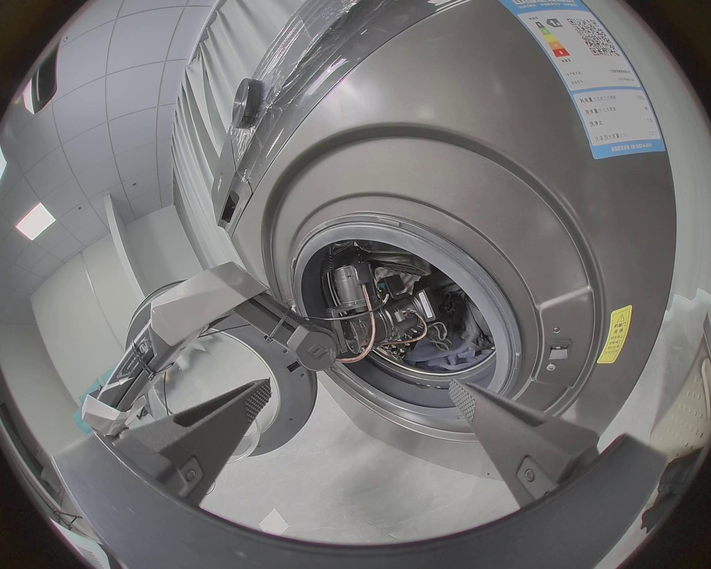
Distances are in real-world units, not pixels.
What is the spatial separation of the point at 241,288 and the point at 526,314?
291mm

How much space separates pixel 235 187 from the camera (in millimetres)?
239

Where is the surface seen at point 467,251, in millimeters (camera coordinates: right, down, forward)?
(79, -23, 123)

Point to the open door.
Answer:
[290, 399]

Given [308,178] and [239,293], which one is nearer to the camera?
[308,178]

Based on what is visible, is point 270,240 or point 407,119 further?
point 270,240

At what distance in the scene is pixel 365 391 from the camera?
35.2 centimetres

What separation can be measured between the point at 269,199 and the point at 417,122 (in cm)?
19.0

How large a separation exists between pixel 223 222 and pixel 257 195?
0.185 meters

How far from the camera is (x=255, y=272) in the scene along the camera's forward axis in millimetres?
359

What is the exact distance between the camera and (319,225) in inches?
7.93

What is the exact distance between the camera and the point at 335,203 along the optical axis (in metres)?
0.176

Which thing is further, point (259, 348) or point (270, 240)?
point (259, 348)

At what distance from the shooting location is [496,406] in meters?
0.060

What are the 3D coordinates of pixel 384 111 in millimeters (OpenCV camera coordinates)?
(19, -111, 97)

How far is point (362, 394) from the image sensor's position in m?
0.365

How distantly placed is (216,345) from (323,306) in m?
0.225

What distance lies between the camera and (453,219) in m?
0.119
